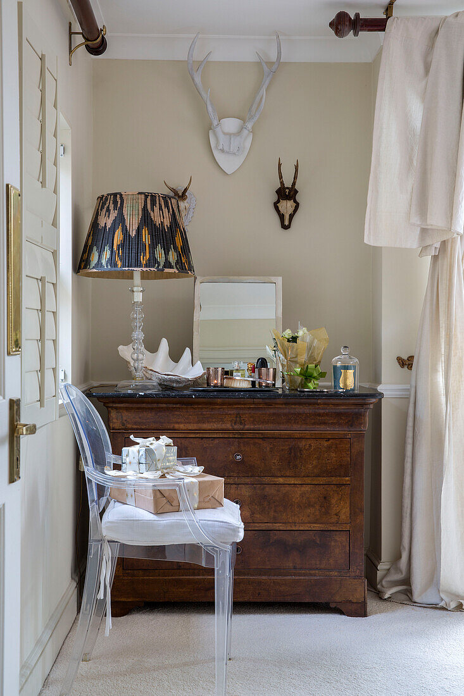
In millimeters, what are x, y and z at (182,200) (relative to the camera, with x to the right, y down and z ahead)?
(-241, -721, 2885)

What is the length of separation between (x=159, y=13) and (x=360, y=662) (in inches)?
111

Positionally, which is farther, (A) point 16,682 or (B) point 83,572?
(B) point 83,572

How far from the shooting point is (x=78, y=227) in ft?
8.48

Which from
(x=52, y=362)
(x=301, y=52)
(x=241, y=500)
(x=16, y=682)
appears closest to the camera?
(x=16, y=682)

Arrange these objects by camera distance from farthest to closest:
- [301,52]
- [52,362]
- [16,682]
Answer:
1. [301,52]
2. [52,362]
3. [16,682]

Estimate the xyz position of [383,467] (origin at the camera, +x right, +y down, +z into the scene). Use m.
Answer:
(0.71, 0.56, 2.76)

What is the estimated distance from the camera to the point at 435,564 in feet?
8.40

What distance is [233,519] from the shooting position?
1.92m

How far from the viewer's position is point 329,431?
2.44 meters

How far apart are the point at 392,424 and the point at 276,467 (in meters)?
0.67

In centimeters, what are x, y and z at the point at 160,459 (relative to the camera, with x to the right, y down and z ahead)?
(-24, 37, 196)

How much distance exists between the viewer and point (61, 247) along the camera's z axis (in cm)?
240

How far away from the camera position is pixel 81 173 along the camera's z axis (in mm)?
2672

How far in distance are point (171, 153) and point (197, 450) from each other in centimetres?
149

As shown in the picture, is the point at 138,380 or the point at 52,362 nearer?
the point at 52,362

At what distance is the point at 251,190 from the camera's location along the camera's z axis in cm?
295

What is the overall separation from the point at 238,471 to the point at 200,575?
0.46 m

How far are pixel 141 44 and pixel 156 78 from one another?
0.17m

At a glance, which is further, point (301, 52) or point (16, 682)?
point (301, 52)

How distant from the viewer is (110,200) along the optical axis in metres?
2.41

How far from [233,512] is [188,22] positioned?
2.23 m

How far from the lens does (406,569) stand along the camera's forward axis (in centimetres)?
266
